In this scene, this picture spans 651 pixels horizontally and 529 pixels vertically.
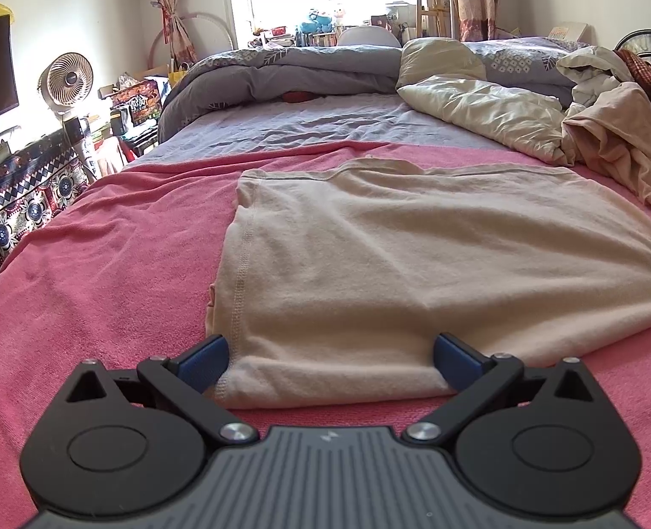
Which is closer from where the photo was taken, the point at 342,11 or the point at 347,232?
the point at 347,232

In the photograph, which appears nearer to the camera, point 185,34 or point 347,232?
point 347,232

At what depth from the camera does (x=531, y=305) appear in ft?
0.50

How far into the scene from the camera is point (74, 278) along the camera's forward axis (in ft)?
0.71

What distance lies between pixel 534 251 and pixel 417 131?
389 millimetres

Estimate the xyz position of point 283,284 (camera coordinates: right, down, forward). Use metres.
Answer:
(-0.023, 0.011, 0.177)

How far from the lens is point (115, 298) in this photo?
7.68 inches

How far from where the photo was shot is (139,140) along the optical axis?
57.24 inches

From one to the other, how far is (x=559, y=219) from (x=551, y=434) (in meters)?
0.23

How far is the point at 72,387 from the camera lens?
0.06 metres

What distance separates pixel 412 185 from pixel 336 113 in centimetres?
45.9

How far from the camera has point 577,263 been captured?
0.552ft

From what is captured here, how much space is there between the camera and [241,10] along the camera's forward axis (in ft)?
6.27

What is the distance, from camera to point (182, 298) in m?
0.19

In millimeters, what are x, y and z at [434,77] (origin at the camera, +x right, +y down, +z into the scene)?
(270, -468, 665)

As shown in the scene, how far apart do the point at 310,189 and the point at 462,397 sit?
0.751 feet

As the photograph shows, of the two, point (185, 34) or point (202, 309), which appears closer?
point (202, 309)

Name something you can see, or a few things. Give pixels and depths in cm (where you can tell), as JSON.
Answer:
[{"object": "grey duvet", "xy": [287, 72], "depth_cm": 80.5}, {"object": "desk fan", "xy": [66, 82]}, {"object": "beige garment", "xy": [416, 264], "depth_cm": 18.6}, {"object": "pink blanket", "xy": [96, 259], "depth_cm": 24.6}]
